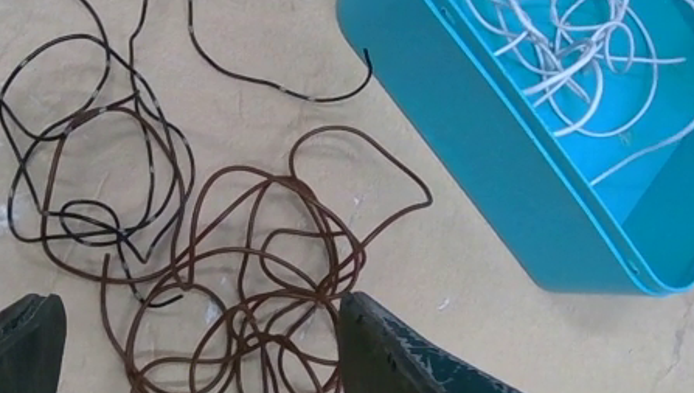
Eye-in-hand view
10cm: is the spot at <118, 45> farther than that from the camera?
yes
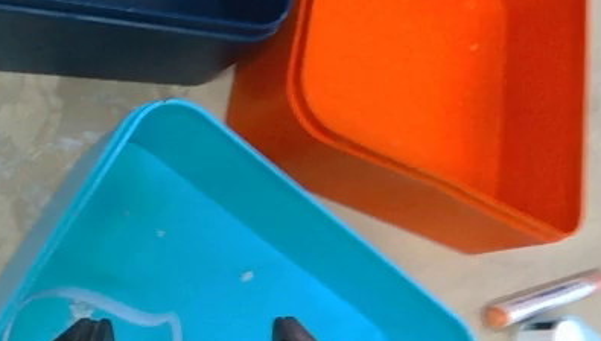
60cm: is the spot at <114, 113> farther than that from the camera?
no
